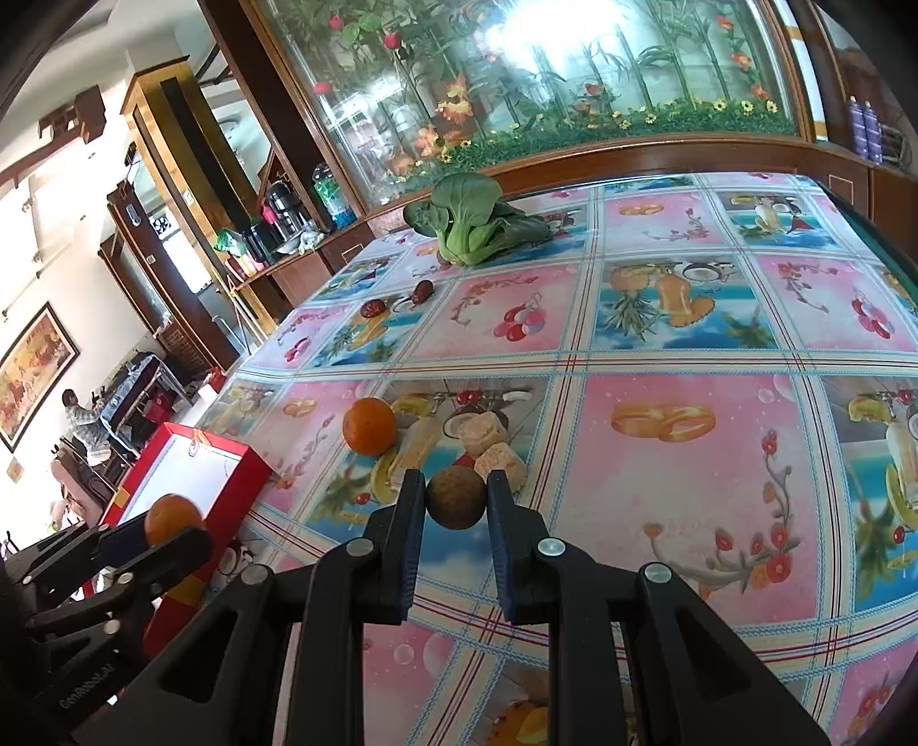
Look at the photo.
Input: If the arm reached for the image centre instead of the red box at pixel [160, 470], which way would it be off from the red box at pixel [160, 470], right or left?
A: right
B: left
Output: A
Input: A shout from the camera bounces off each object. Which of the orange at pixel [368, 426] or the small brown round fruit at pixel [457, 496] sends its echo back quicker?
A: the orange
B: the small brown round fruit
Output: B
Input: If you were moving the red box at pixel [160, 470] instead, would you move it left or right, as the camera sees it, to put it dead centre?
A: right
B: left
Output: A
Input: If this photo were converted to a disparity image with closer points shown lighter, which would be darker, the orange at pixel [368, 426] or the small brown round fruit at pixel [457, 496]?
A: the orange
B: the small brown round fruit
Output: A
